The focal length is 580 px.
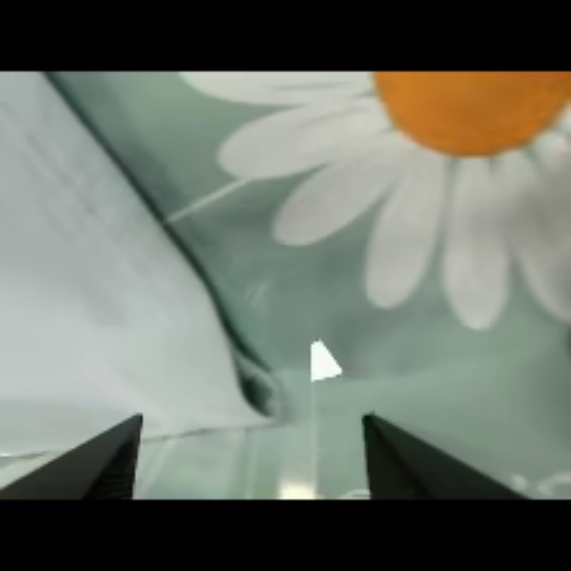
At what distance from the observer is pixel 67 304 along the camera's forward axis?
0.721 feet

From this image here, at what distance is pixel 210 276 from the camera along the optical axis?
0.189m

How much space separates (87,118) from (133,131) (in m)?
0.015

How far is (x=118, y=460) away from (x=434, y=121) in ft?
0.400

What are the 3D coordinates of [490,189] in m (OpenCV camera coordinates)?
(0.059, -0.031, 0.141)

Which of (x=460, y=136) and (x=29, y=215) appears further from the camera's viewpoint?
(x=29, y=215)

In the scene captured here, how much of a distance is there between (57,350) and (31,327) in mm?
14

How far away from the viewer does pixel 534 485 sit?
0.197 meters

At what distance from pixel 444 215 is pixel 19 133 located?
0.414 ft

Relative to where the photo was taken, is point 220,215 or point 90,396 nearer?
point 220,215

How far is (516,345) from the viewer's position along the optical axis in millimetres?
166

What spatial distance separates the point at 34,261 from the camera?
0.211m

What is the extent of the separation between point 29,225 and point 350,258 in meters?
0.111

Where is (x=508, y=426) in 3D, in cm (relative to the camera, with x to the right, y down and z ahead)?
(8.2, 3.5, 18.5)

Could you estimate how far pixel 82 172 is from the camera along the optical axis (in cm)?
17.9

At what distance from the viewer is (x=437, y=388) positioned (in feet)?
0.610

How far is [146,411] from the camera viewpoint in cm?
24.6

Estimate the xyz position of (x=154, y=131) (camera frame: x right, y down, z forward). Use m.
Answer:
(-0.026, -0.051, 0.161)

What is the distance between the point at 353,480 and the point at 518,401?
76 mm

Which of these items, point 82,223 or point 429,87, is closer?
point 429,87

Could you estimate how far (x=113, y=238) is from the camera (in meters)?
0.192
